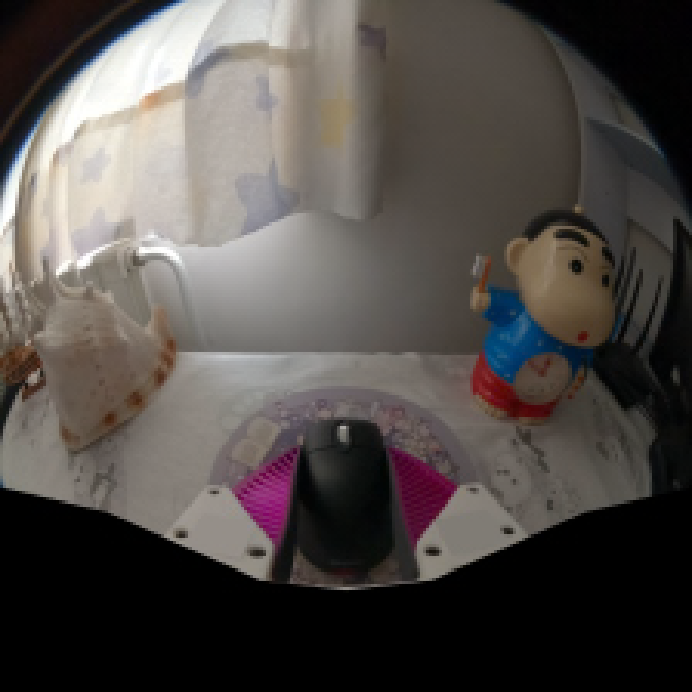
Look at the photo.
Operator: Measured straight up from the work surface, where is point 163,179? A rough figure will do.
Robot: ~22 cm.
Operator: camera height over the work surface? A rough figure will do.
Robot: ~21 cm.
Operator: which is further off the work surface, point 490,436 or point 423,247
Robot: Point 423,247.
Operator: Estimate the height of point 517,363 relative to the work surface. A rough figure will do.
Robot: ~7 cm.
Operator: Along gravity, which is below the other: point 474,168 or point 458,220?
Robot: Point 458,220.
